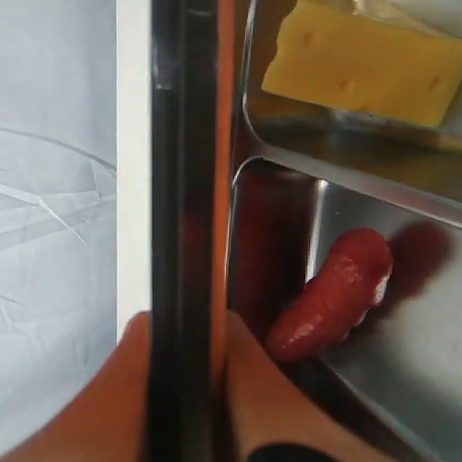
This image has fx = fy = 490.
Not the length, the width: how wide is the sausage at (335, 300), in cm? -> Something like 2.8 centimeters.
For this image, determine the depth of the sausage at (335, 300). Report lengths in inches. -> Maybe 8.6 inches.
